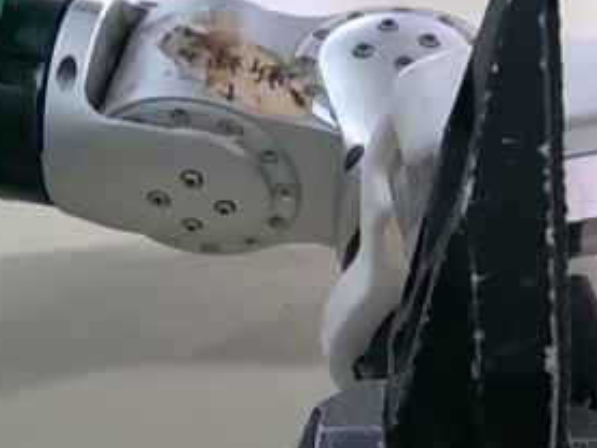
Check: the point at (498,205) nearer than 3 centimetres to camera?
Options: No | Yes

No

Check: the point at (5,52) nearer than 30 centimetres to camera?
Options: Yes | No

Yes

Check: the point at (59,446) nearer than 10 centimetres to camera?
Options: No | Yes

No

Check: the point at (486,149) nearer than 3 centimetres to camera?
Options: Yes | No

No

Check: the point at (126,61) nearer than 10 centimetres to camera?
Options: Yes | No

No

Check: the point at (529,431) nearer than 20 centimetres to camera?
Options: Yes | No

Yes

